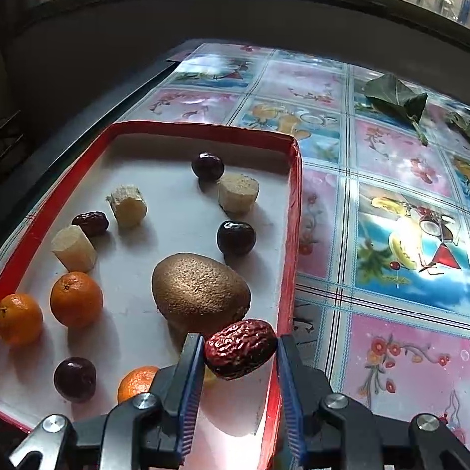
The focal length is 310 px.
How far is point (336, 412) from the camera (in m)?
0.07
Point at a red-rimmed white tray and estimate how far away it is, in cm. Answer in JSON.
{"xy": [228, 461], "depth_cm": 14.6}
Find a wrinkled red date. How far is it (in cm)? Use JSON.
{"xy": [236, 350], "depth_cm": 11.2}
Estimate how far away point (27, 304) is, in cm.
16.7
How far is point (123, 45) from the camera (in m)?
1.12
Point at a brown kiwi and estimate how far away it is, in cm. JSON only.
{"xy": [198, 294], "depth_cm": 16.2}
